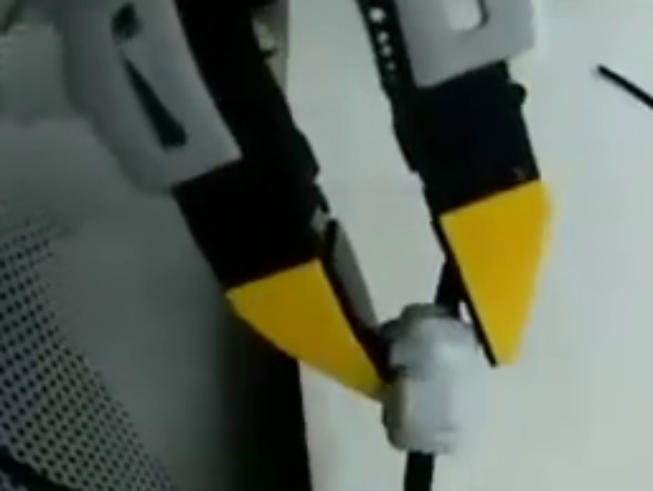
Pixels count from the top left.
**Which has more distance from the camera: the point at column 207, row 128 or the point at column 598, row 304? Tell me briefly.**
Farther: the point at column 598, row 304

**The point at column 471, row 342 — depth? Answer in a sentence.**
The point at column 471, row 342 sits about 11.5 cm away.

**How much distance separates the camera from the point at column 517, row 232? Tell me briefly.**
Approximately 10.2 cm.

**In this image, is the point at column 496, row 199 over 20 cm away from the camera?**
no

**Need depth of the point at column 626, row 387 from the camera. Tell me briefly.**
Close to 20.9 cm.

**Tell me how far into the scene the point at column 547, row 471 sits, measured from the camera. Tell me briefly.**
19.0 cm or so.

